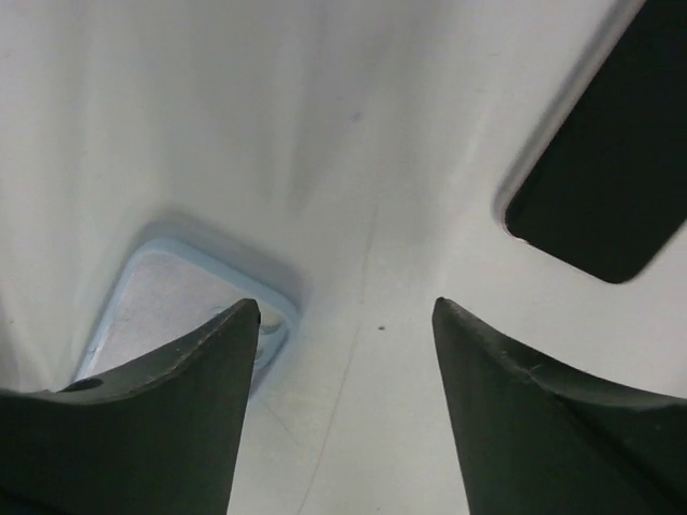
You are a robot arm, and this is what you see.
Query: Camera distance of the point at (187, 402)? Give it in cm. Answer in a sentence.
Result: The photo places the point at (187, 402) at a depth of 8.6 centimetres.
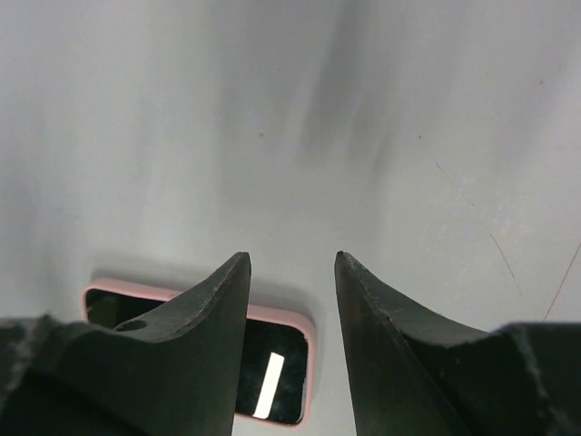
Query: Camera distance of the point at (379, 95)? Give it in cm. Answer in a sentence.
Result: The photo places the point at (379, 95) at a depth of 17.1 centimetres.
